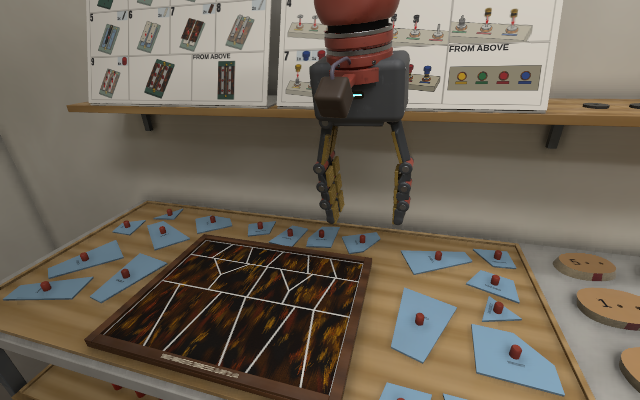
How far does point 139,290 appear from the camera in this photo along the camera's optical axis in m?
0.581

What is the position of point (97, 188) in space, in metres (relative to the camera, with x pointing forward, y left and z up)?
(1.013, 0.727, 0.038)

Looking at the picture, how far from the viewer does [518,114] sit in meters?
0.455

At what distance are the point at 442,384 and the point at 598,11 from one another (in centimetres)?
62.4

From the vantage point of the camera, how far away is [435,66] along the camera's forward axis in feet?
1.571

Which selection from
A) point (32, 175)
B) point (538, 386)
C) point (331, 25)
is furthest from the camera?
point (32, 175)

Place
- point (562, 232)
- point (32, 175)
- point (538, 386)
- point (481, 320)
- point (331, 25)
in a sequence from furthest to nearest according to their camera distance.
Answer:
point (32, 175), point (562, 232), point (481, 320), point (538, 386), point (331, 25)

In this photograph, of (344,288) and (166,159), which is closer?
(344,288)

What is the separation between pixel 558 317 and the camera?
0.504 m

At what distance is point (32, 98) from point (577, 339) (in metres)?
1.417

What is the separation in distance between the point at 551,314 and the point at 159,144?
3.137 ft

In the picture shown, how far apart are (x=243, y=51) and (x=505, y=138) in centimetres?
53.2

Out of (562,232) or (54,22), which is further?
(54,22)

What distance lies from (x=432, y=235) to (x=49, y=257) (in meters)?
0.847

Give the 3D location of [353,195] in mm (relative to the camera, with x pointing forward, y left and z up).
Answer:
(766, -83, 11)

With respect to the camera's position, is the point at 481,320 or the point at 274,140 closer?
the point at 481,320

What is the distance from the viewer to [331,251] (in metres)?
0.672

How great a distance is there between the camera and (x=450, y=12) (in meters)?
0.466

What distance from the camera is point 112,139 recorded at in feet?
2.966

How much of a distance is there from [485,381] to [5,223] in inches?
57.68

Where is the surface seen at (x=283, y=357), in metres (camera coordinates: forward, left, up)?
(0.432, 0.051, -0.219)

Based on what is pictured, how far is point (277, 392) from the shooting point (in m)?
0.382

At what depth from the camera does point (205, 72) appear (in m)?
0.587
